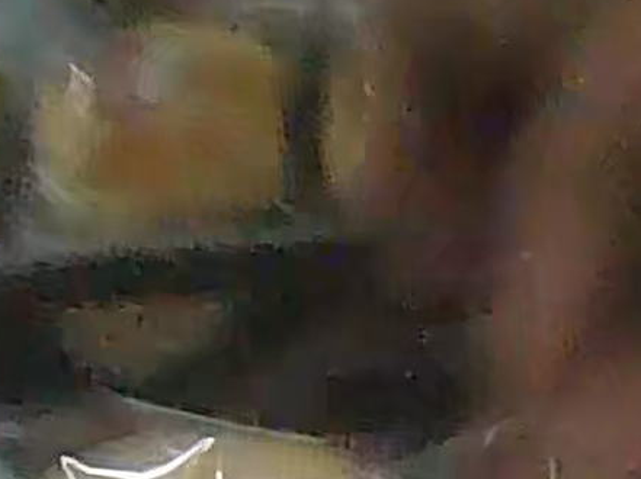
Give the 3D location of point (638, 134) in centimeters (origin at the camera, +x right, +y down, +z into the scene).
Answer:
(4.5, -1.5, 16.3)

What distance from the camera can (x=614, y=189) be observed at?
0.544 ft

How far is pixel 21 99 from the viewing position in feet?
1.646

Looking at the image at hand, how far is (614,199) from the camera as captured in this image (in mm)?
167

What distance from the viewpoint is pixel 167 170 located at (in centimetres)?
44.5

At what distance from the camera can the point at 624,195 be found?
0.545ft

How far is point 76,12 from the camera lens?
51.1 cm

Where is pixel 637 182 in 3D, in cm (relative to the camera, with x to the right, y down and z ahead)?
(4.6, -0.8, 16.6)

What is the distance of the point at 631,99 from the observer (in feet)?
0.531

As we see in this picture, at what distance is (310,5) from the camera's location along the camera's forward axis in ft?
1.656

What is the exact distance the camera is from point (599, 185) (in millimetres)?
166
